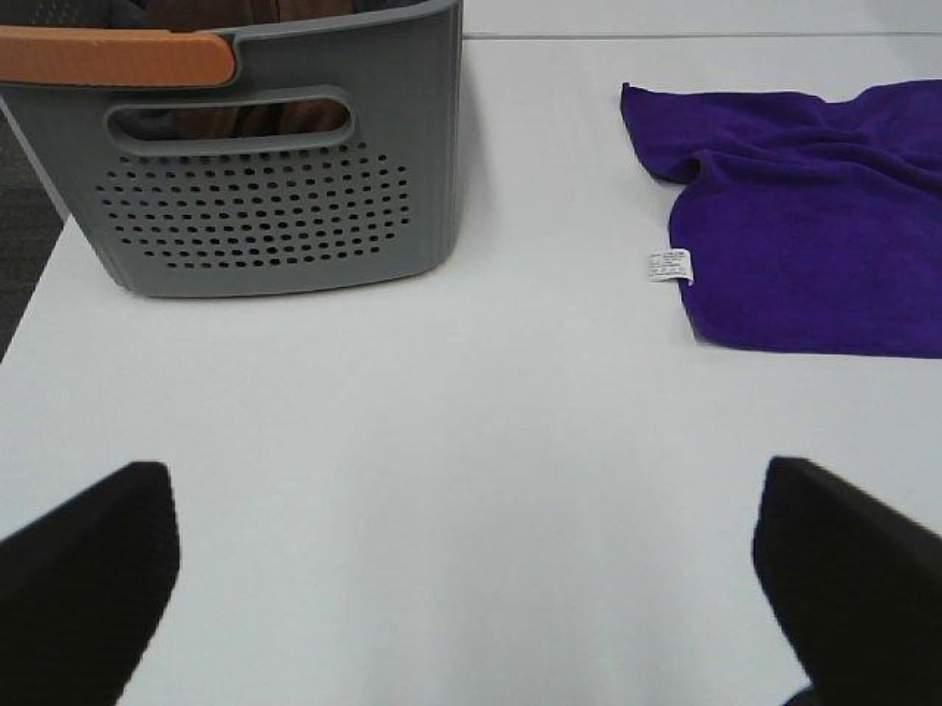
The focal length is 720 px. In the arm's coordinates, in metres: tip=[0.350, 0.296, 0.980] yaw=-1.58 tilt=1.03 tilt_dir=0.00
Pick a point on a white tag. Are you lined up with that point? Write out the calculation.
White tag: at (668, 264)
Where the gripper would land if it went straight down: below the image
Offset right in the image ~ 0.143 m
Offset up in the image ~ 0.292 m
Image right, in the arm's axes = (cos(yaw), sin(yaw)) = (cos(-1.58), sin(-1.58)) = (-0.009, -1.000)
Image up, in the arm's axes = (-sin(yaw), cos(yaw)) = (1.000, -0.009)
Move = offset right * image right + offset up * image up = 0.143 * (-0.009, -1.000) + 0.292 * (1.000, -0.009) = (0.291, -0.146) m
New position = tip + move = (0.350, 0.296) + (0.291, -0.146) = (0.641, 0.150) m
Length of the move = sqrt(0.291**2 + (-0.146)**2) = 0.326 m
Lined up (within 0.02 m)? 0.326 >= 0.02, so no
